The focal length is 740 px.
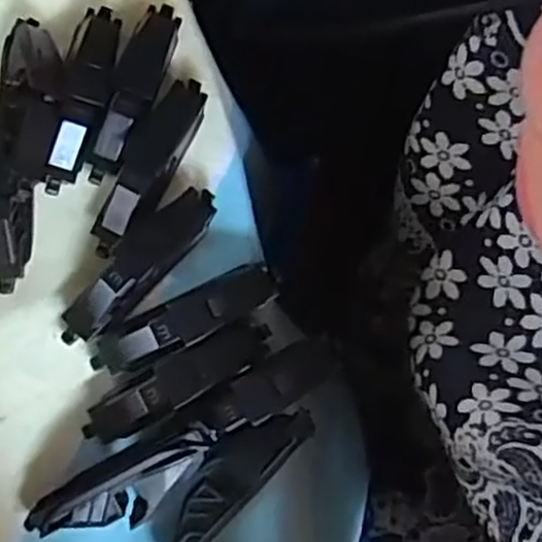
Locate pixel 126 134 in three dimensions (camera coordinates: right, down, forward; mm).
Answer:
(-60, -56, 299)

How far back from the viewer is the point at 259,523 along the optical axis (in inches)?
12.12

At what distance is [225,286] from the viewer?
0.295 metres

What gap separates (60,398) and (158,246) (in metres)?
0.074

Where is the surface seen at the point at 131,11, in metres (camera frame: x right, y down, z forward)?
(-0.062, -0.116, 0.321)

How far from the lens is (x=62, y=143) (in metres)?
0.298

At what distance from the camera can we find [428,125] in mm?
357

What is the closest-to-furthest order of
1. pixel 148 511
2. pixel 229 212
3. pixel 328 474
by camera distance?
pixel 148 511 < pixel 229 212 < pixel 328 474

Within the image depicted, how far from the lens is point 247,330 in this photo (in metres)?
0.303

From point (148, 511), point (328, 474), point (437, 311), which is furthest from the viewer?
point (328, 474)

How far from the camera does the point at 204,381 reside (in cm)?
29.1

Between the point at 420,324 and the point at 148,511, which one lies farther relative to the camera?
the point at 420,324

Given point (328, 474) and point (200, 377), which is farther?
point (328, 474)

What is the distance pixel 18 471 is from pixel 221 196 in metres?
0.138

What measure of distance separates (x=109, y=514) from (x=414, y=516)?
0.181 meters

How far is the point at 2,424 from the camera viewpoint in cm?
30.0

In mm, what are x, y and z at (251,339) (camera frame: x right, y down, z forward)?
(-8, 27, 302)

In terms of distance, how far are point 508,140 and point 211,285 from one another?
0.153 metres

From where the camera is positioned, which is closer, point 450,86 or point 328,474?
point 450,86

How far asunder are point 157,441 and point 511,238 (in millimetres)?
170

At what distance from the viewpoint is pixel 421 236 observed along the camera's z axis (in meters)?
0.396

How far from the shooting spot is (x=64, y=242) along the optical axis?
309 mm

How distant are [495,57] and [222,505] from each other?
21.1 cm
